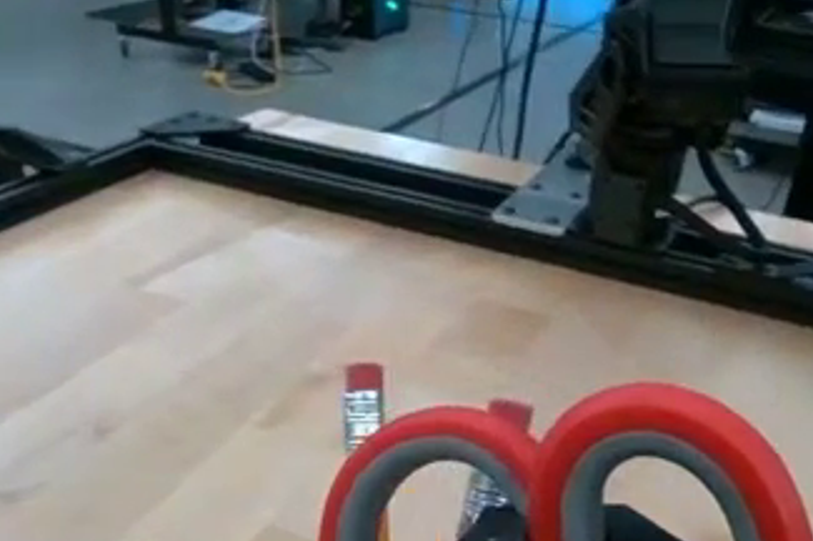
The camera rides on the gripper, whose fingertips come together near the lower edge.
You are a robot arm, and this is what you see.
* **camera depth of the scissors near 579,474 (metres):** 0.097
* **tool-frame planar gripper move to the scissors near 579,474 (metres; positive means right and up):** [0.002, 0.013]
